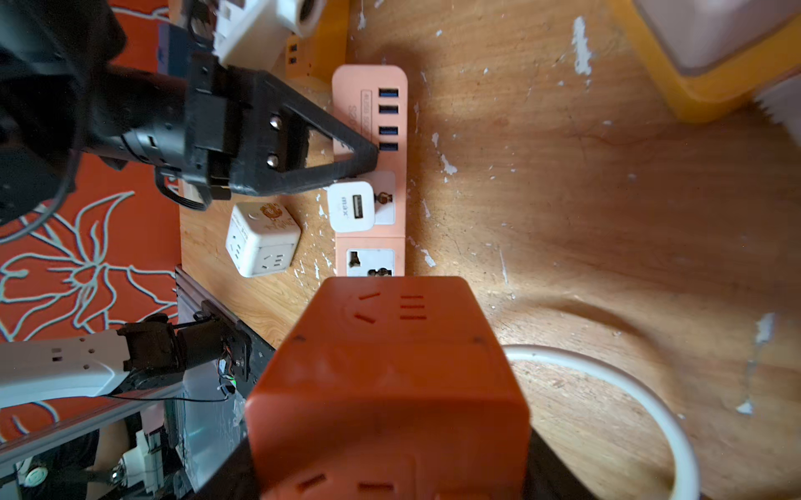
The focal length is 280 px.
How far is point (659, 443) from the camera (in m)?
0.14
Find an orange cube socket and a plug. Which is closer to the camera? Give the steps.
Orange cube socket: at (386, 367), depth ≈ 6.5 cm
Plug: at (351, 207), depth ≈ 17.9 cm
Compare the depths: 6.5 < 17.9
Closer: orange cube socket
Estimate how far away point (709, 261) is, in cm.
12.1
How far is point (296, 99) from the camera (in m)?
0.18
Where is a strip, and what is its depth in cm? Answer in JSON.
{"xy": [371, 256], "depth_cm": 19.8}
